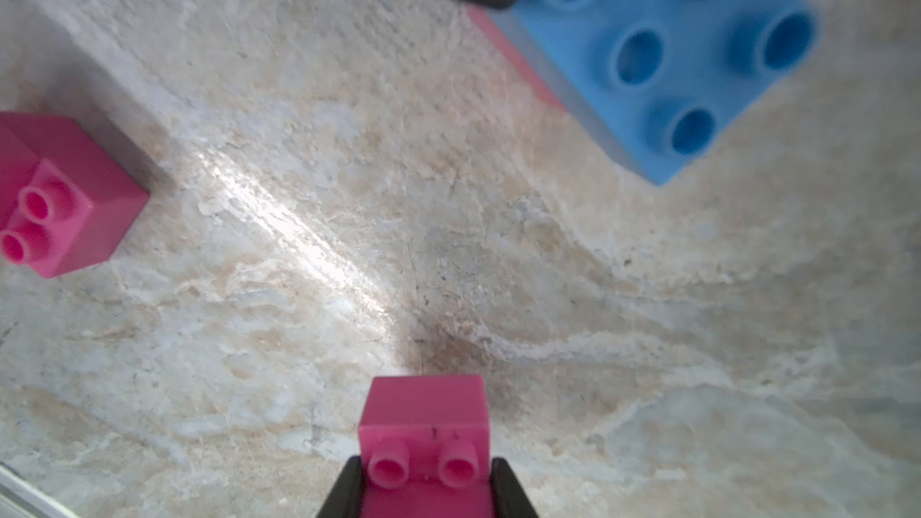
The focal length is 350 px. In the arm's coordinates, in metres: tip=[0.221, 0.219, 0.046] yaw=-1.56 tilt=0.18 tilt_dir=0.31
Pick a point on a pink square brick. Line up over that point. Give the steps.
Pink square brick: at (424, 422)
Going straight down, the gripper lands at: (437, 476)
Gap right in the image ≈ -0.004 m
Gap up in the image ≈ 0.019 m
Image right, in the arm's axes = (cos(yaw), sin(yaw)) = (cos(-1.56), sin(-1.56)) = (0.011, -1.000)
Image up, in the arm's axes = (-sin(yaw), cos(yaw)) = (1.000, 0.011)
Move = gap right * image right + gap up * image up = -0.004 * (0.011, -1.000) + 0.019 * (1.000, 0.011) = (0.019, 0.004) m
Target = tip + move = (0.221, 0.219) + (0.019, 0.004) = (0.240, 0.223) m
Length of the move = sqrt(0.019^2 + 0.004^2) = 0.019 m
Lined up already (within 0.02 m)? 0.019 < 0.02, so yes
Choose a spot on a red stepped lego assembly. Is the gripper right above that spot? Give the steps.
Red stepped lego assembly: at (46, 197)
Going straight down, the gripper lands at: (437, 476)
Gap right in the image ≈ -0.104 m
Gap up in the image ≈ 0.066 m
Image right, in the arm's axes = (cos(yaw), sin(yaw)) = (cos(-1.56), sin(-1.56)) = (0.011, -1.000)
Image up, in the arm's axes = (-sin(yaw), cos(yaw)) = (1.000, 0.011)
Move = gap right * image right + gap up * image up = -0.104 * (0.011, -1.000) + 0.066 * (1.000, 0.011) = (0.065, 0.105) m
Target = tip + move = (0.221, 0.219) + (0.065, 0.105) = (0.286, 0.324) m
Length of the move = sqrt(0.065^2 + 0.105^2) = 0.123 m
Lined up (within 0.02 m)? 0.123 >= 0.02, so no
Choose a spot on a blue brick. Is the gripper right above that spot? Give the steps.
Blue brick: at (658, 44)
Going straight down, the gripper lands at: (437, 476)
Gap right in the image ≈ 0.034 m
Gap up in the image ≈ 0.093 m
Image right, in the arm's axes = (cos(yaw), sin(yaw)) = (cos(-1.56), sin(-1.56)) = (0.011, -1.000)
Image up, in the arm's axes = (-sin(yaw), cos(yaw)) = (1.000, 0.011)
Move = gap right * image right + gap up * image up = 0.034 * (0.011, -1.000) + 0.093 * (1.000, 0.011) = (0.093, -0.033) m
Target = tip + move = (0.221, 0.219) + (0.093, -0.033) = (0.314, 0.186) m
Length of the move = sqrt(0.093^2 + (-0.033)^2) = 0.099 m
Lined up (within 0.02 m)? 0.099 >= 0.02, so no
